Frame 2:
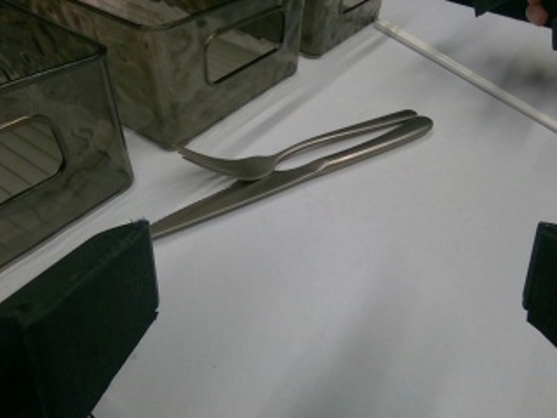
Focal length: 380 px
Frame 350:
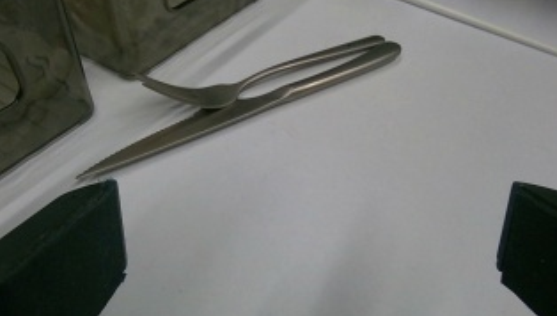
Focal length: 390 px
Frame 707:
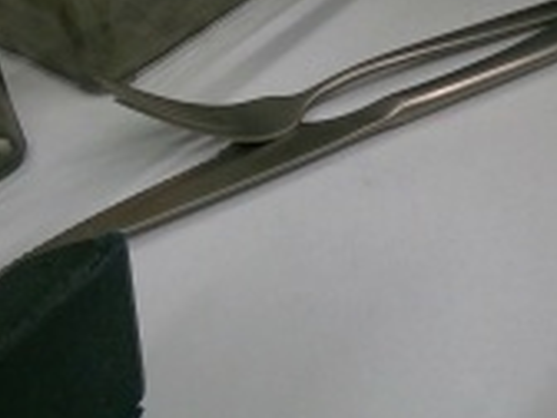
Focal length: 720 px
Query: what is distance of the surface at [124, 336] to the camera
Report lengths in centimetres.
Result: 8.6 cm
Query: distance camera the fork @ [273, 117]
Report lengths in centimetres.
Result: 23.6 cm
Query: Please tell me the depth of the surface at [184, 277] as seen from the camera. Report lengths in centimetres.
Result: 19.9 cm
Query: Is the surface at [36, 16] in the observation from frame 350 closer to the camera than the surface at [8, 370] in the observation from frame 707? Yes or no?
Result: no
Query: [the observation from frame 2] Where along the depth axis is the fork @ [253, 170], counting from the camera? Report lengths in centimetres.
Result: 23.2 cm
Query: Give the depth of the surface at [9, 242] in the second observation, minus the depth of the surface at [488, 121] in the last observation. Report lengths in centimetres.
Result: -17.6 cm
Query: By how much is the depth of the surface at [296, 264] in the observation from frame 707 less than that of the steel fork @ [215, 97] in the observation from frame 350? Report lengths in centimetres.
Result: 3.1 cm
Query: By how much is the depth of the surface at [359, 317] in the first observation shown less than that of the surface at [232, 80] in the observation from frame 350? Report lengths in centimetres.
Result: 7.7 cm
